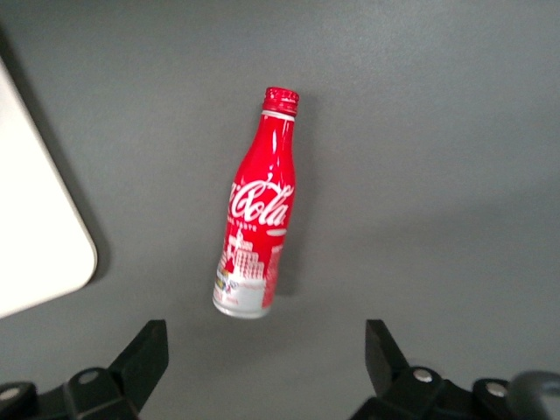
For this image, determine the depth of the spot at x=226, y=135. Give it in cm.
29.8 centimeters
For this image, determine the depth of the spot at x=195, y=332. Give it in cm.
33.3 centimeters
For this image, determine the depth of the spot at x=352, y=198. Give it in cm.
30.6 centimeters
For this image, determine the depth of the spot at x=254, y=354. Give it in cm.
33.7 centimeters
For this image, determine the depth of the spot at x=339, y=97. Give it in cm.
29.0 centimeters
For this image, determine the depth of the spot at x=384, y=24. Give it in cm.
27.8 centimeters
